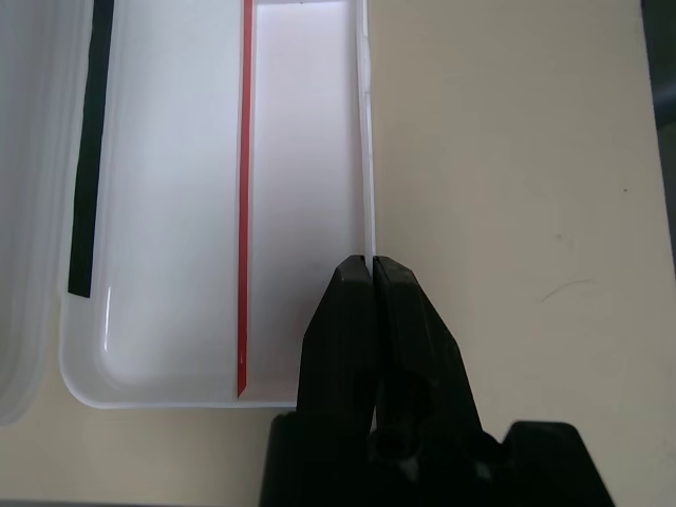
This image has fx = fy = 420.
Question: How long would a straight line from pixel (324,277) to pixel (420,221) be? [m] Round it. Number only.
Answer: 0.03

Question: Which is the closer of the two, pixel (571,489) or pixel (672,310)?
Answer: pixel (571,489)

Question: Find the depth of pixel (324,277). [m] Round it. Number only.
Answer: 0.12

